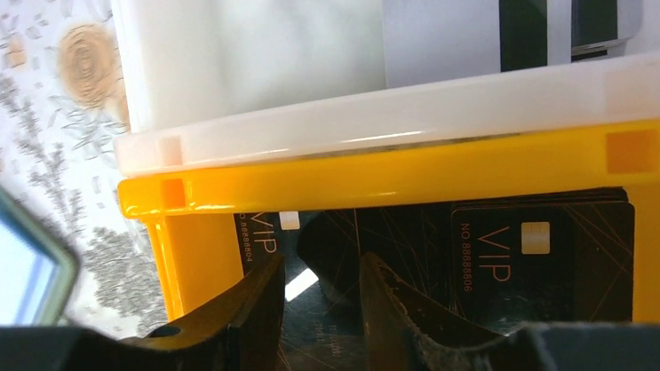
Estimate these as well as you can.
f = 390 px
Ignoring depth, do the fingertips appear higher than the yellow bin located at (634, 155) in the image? No.
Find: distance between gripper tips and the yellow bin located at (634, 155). Something like 0.100 m.
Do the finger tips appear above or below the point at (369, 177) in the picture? In the picture, the finger tips are below the point at (369, 177).
